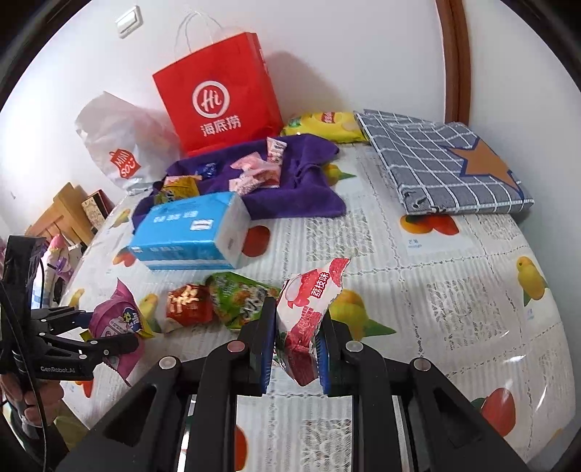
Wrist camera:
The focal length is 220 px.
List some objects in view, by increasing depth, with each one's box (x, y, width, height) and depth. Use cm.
pink candy wrapper: [275, 258, 75, 128]; 9.7 cm
green snack packet: [205, 272, 75, 58]; 18.4 cm
red candy packet: [166, 284, 47, 45]; 21.1 cm
blue box: [129, 192, 121, 78]; 22.5 cm
purple towel: [132, 134, 214, 94]; 27.6 cm
folded checkered cloth: [355, 110, 179, 105]; 28.7 cm
yellow snack bag: [155, 176, 45, 29]; 30.2 cm
red paper bag: [153, 32, 130, 124]; 35.0 cm
yellow snack bag: [281, 112, 86, 31]; 41.1 cm

